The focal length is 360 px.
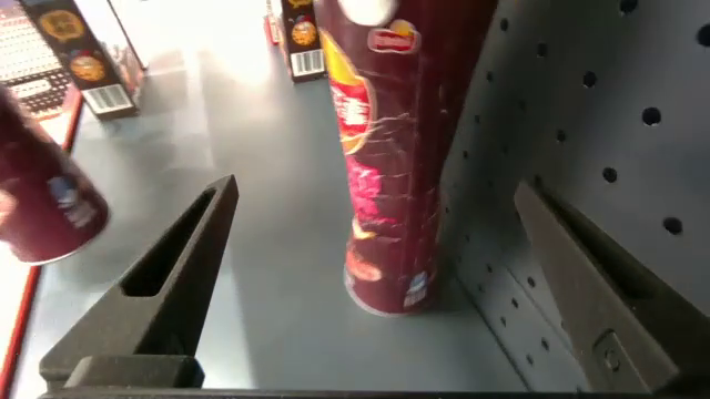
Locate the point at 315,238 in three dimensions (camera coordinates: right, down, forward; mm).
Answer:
(-33, 35, 312)

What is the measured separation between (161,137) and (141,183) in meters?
0.073

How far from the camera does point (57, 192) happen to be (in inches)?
8.75

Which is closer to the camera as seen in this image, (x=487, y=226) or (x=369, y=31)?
(x=369, y=31)

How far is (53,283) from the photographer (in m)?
0.281

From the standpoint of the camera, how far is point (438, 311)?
261 millimetres

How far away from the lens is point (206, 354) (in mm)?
248

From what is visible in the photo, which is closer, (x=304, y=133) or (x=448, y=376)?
(x=448, y=376)

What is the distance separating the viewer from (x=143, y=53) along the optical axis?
1.767 ft

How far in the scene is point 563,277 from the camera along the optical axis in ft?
0.311

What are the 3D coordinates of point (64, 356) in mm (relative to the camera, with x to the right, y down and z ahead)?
(-51, 28, 63)

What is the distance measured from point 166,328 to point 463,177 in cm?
20.5

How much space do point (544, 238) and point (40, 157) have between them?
0.884 feet

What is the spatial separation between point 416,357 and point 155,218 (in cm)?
25.5

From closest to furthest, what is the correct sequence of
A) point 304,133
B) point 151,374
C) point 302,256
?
point 151,374 → point 302,256 → point 304,133

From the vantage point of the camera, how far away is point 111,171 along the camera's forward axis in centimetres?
37.1

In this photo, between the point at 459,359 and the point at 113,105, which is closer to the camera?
the point at 459,359

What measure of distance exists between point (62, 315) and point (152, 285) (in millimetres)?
255

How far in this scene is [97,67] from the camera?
1.250 ft

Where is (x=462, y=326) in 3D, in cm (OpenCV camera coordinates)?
(7.6, 9.0, 25.2)

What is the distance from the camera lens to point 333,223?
1.052 ft

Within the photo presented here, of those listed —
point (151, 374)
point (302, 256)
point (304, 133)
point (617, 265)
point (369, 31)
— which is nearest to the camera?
point (151, 374)
